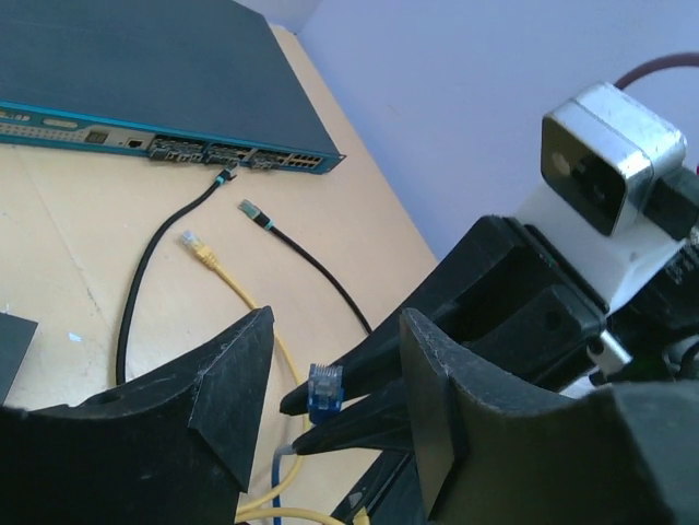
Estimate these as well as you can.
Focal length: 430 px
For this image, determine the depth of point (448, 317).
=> Around 0.184 meters
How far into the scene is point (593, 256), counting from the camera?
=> Around 0.167 meters
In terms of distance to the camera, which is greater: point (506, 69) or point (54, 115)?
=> Point (506, 69)
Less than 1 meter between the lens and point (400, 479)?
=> Yes
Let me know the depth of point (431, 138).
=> Around 0.791 meters
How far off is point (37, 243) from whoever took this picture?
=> Around 0.316 meters
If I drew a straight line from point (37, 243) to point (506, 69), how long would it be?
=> Around 0.696 meters
